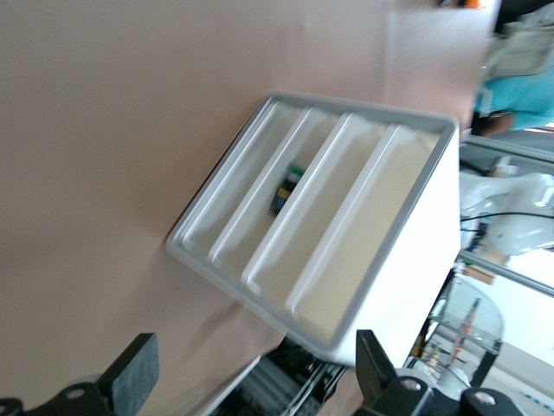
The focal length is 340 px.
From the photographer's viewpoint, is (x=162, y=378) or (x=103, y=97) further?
(x=162, y=378)

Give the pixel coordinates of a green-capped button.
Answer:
(286, 186)

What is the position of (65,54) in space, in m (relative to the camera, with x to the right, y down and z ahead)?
(-0.204, -0.150, 0.317)

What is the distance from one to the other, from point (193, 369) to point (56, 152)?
1.515 feet

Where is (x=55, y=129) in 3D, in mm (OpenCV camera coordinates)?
(-224, -82, 333)

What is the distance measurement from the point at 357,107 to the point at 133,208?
0.312 m

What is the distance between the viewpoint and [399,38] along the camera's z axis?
2.549ft

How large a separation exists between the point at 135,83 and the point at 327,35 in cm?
36.5

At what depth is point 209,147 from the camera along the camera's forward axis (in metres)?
0.482

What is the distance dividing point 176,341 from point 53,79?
42.6 centimetres

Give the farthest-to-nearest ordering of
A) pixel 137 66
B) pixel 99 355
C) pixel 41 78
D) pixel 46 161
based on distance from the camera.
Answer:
pixel 99 355 > pixel 137 66 > pixel 46 161 > pixel 41 78

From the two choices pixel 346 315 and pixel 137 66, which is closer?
pixel 346 315

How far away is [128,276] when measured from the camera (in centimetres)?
45.4

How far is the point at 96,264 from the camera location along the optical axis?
413 millimetres

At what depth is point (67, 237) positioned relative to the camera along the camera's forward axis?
377 mm

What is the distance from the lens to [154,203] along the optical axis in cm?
44.5

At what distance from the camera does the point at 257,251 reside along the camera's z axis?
403 millimetres

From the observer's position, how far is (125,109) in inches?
14.79
